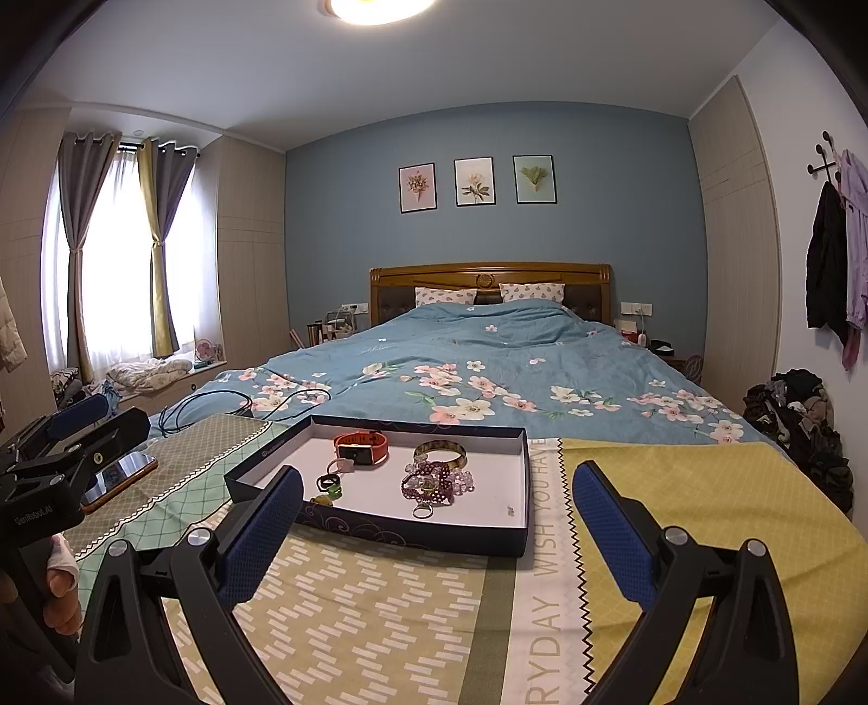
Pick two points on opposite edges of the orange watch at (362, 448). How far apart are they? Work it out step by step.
Actual size: about 6.2 cm
Opposite edges: (335, 448), (387, 448)
Apparent size = 387 - 335 = 52 px
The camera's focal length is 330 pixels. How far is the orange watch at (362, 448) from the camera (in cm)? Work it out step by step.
Distance from the camera = focal length * actual size / apparent size = 330 * 6.2 / 52 = 39.3 cm
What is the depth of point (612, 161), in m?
1.844
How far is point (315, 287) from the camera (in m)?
2.794
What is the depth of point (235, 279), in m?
2.269
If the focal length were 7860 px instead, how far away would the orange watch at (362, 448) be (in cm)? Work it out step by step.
Distance from the camera = focal length * actual size / apparent size = 7860 * 6.2 / 52 = 937.2 cm
